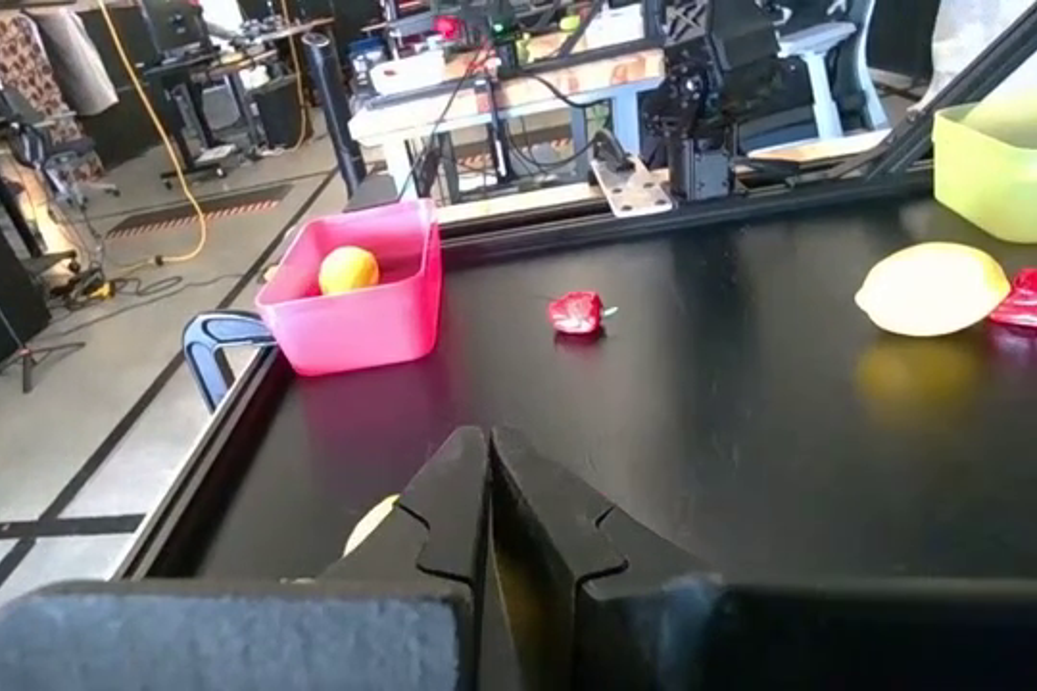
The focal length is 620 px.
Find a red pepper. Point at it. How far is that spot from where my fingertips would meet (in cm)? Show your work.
Where the fingertips would meet: at (492, 459), depth ≈ 11.0 cm
Red pepper: at (573, 313), depth ≈ 44.0 cm
Forward = object depth − fingertip depth = 44.0 − 11.0 = 33.0 cm
Right of the fingertips ≈ 8.8 cm
Down from the fingertips ≈ -4.5 cm
Total distance = √(forward² + right² + down²) = √(33.0² + 8.8² + (-4.5)²) = 34.4 cm
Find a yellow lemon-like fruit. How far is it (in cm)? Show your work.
Pixel: (936, 286)
Edge pixels: (917, 247), (946, 332)
Size in the image = √((946 − 917)² + (332 − 247)²) = 90 px
Physical size ≈ 5.0 cm
Depth = focal length × physical size ÷ size in the image = 620 × 5.0 ÷ 90 = 34.4 cm
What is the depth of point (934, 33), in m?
2.79
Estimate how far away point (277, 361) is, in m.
0.48
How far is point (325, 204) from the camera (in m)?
3.98
